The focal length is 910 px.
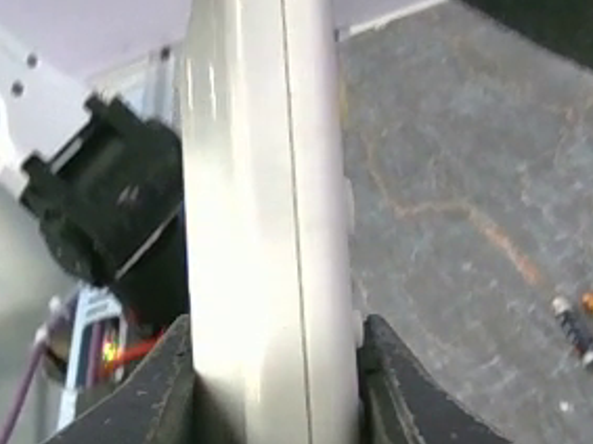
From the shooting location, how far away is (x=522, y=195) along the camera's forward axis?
538 mm

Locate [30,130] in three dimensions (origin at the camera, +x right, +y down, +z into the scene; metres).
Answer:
(-0.136, -0.047, 0.464)

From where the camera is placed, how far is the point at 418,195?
57.2 centimetres

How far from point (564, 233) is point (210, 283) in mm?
424

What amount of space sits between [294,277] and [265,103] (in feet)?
0.070

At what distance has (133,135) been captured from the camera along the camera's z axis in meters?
0.486

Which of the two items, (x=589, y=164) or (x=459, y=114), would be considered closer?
(x=589, y=164)

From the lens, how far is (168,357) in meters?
0.121

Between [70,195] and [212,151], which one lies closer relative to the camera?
[212,151]

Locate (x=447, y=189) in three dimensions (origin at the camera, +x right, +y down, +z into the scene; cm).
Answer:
(9.4, -2.0, 56.5)

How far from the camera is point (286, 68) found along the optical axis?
111 mm

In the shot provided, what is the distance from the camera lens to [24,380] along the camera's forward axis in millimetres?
579

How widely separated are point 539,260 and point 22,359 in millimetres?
342

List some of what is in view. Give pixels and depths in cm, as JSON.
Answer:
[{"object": "white remote control", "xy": [262, 101], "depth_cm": 11.0}]

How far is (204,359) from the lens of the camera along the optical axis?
113 mm

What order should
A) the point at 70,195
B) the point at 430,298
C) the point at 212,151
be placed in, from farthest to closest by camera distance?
the point at 430,298, the point at 70,195, the point at 212,151

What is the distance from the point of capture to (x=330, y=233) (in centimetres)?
10.9

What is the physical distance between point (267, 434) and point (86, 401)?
475mm
